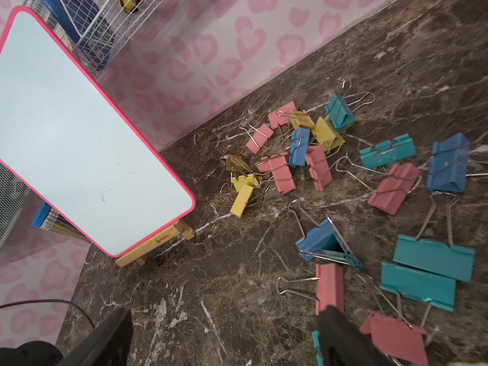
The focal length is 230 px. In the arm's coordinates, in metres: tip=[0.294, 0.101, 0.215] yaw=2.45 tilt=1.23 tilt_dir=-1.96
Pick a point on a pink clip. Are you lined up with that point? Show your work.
Pink clip: at (397, 340)
Where the gripper would land if lowered straight down: (360, 356)
Error right in the picture ≈ 0.038 m
Error up in the picture ≈ 0.008 m
Picture right, in the arm's axes = (cos(yaw), sin(yaw)) = (cos(2.45), sin(2.45)) = (-0.770, 0.638)
Picture up, in the arm's axes = (-sin(yaw), cos(yaw)) = (-0.638, -0.770)
Move = error right · picture right + error up · picture up = 0.038 · (-0.770, 0.638) + 0.008 · (-0.638, -0.770) = (-0.034, 0.018) m
New position = tip + move = (0.294, 0.101) + (-0.034, 0.018) = (0.260, 0.119) m
Distance to move = √((-0.034)² + 0.018²) = 0.038 m
Lined up (within 0.02 m)? 0.038 ≥ 0.02, so no
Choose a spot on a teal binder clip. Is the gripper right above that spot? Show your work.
Teal binder clip: at (392, 150)
Where the gripper would land if lowered straight down: (360, 356)
Error right in the picture ≈ 0.101 m
Error up in the picture ≈ 0.177 m
Picture right, in the arm's axes = (cos(yaw), sin(yaw)) = (cos(2.45), sin(2.45)) = (-0.770, 0.638)
Picture up, in the arm's axes = (-sin(yaw), cos(yaw)) = (-0.638, -0.770)
Move = error right · picture right + error up · picture up = 0.101 · (-0.770, 0.638) + 0.177 · (-0.638, -0.770) = (-0.191, -0.072) m
New position = tip + move = (0.294, 0.101) + (-0.191, -0.072) = (0.103, 0.029) m
Distance to move = √((-0.191)² + (-0.072)²) = 0.204 m
Lined up (within 0.02 m)? 0.204 ≥ 0.02, so no
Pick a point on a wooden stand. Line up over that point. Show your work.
Wooden stand: at (181, 229)
Where the gripper would land if lowered straight down: (360, 356)
Error right in the picture ≈ -0.228 m
Error up in the picture ≈ 0.185 m
Picture right, in the arm's axes = (cos(yaw), sin(yaw)) = (cos(2.45), sin(2.45)) = (-0.770, 0.638)
Picture up, in the arm's axes = (-sin(yaw), cos(yaw)) = (-0.638, -0.770)
Move = error right · picture right + error up · picture up = -0.228 · (-0.770, 0.638) + 0.185 · (-0.638, -0.770) = (0.058, -0.288) m
New position = tip + move = (0.294, 0.101) + (0.058, -0.288) = (0.352, -0.187) m
Distance to move = √(0.058² + (-0.288)²) = 0.294 m
Lined up before the move (within 0.02 m)? 0.294 ≥ 0.02, so no
